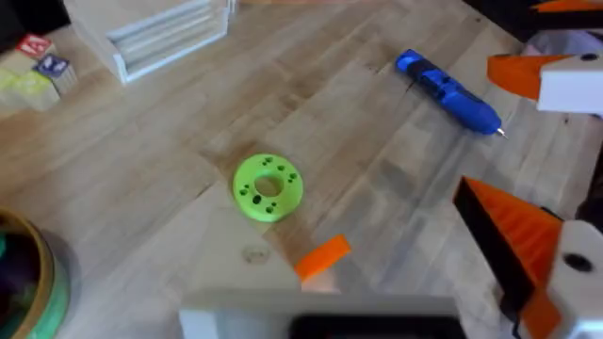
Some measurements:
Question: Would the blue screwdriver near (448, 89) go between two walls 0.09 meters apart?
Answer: Yes

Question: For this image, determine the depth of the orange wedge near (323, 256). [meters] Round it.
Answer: 0.36 meters

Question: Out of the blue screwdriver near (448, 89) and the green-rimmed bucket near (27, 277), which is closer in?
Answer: The green-rimmed bucket

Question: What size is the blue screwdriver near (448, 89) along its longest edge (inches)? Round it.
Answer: 9 inches

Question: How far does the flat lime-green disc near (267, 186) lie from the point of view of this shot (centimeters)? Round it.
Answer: 45 centimeters

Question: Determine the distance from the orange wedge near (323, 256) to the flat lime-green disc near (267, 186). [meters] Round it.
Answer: 0.13 meters

